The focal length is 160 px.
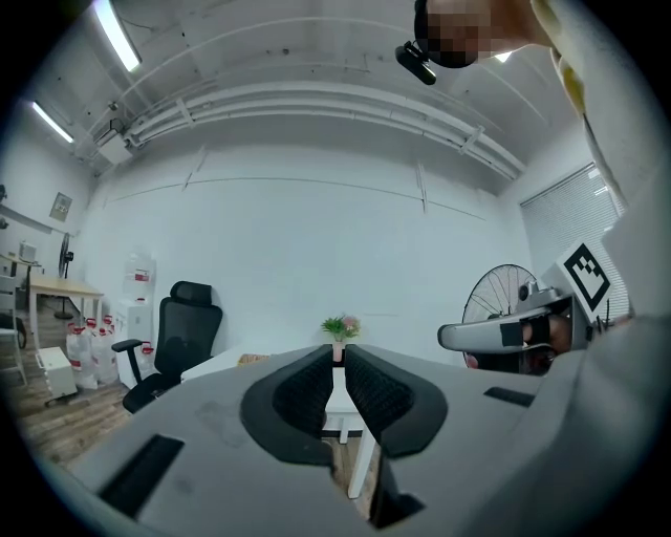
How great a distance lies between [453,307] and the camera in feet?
3.895

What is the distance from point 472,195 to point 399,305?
1.696m

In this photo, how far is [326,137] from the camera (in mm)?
1424

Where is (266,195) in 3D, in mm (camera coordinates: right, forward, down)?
(-612, 1227, -616)

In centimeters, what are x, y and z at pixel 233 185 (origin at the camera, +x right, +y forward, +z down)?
(-97.4, 121.8, -76.3)

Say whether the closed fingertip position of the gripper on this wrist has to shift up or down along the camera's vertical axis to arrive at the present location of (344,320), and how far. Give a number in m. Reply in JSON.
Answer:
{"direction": "down", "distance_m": 0.281}

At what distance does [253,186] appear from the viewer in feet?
4.045

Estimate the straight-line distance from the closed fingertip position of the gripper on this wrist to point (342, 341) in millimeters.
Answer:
952

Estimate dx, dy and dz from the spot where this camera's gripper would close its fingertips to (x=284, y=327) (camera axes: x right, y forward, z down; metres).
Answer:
(-0.384, 0.934, 0.376)

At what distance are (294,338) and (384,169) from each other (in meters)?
1.708

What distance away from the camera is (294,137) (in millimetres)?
1387

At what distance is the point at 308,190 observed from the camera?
1.272 meters

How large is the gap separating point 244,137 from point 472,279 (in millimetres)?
2847

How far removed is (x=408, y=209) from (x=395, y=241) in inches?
14.60

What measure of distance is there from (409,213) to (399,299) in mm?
775

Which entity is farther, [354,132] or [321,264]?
[354,132]

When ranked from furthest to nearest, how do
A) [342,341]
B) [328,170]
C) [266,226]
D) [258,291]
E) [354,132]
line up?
[354,132] > [328,170] > [266,226] > [258,291] > [342,341]

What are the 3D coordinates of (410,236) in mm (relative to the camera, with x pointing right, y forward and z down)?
(623, 1278, -263)

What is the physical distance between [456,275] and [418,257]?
0.436 metres

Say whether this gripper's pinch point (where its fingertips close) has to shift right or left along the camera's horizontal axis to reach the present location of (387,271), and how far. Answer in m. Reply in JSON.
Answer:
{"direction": "right", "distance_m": 0.375}

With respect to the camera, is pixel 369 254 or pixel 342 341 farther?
pixel 369 254

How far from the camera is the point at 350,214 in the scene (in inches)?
49.71

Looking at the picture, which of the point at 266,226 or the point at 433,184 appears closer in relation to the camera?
the point at 266,226

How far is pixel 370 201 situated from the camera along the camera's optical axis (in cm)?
130.7

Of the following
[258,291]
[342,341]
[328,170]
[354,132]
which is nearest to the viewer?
[342,341]

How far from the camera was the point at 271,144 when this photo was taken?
1.345 meters

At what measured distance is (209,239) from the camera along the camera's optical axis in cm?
110.6
